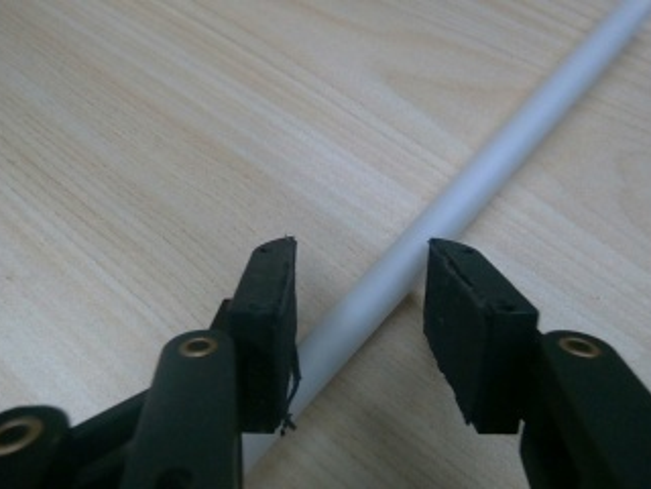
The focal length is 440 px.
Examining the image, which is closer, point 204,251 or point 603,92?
point 204,251

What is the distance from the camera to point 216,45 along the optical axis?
15.1cm

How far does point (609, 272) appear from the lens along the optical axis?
11.7 cm

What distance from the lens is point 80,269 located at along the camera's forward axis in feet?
0.386

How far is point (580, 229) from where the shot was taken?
12.3 centimetres

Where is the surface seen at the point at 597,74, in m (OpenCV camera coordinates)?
(0.088, -0.055, 0.143)

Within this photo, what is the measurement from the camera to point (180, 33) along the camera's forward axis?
15.4cm

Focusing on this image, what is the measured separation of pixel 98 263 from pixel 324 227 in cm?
6.2

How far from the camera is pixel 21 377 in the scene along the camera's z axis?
0.106 m

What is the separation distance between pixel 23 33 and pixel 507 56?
169 mm

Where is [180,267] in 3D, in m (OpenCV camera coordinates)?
(-0.039, 0.006, 0.118)

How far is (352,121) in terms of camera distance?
0.452 ft

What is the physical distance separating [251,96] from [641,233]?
122 millimetres

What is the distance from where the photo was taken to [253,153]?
133 millimetres

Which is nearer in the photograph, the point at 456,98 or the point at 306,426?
the point at 306,426

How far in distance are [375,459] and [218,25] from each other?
0.147 meters

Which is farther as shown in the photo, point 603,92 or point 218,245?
point 603,92
